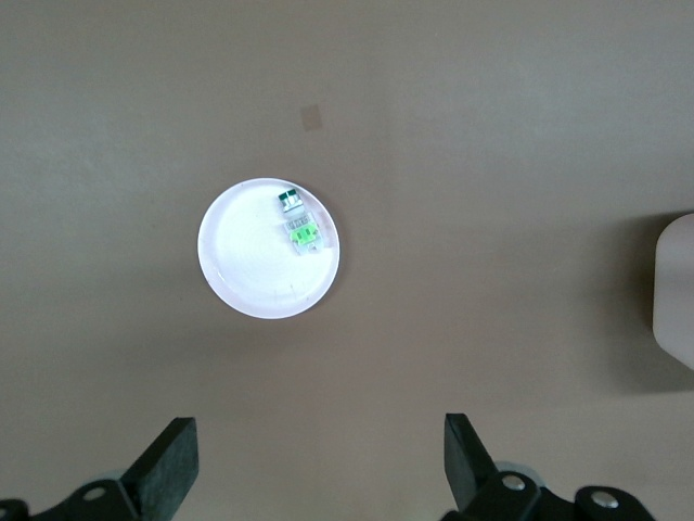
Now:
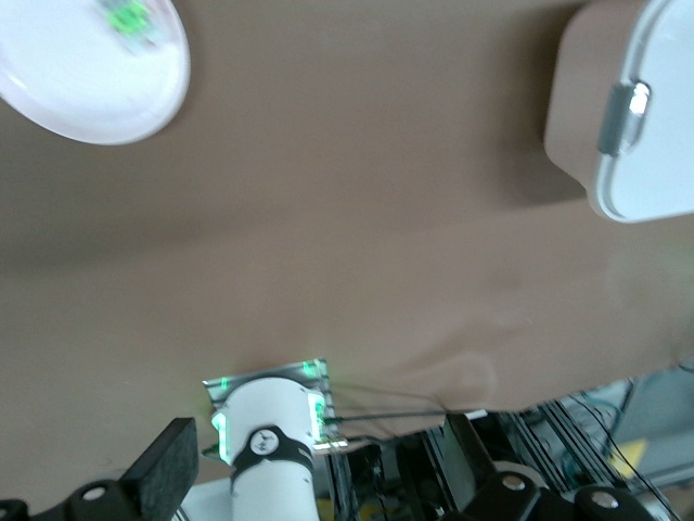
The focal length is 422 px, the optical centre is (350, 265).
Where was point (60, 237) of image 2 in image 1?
[214, 388]
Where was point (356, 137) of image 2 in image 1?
[468, 320]
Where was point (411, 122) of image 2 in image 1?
[518, 309]
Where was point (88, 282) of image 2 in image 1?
[225, 429]
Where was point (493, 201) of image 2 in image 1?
[605, 385]
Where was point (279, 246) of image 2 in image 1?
[392, 413]
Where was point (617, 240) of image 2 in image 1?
out of view
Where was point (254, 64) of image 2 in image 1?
[387, 262]
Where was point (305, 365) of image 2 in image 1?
out of view
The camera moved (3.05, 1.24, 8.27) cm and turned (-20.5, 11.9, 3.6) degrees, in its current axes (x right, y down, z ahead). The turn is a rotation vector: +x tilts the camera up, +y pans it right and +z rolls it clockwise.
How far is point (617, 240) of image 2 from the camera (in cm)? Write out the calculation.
In image 1: out of view, so can't triangulate
Depth ~ 69.7 cm
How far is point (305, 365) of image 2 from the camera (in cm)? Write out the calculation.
In image 1: out of view, so can't triangulate
Depth ~ 69.7 cm
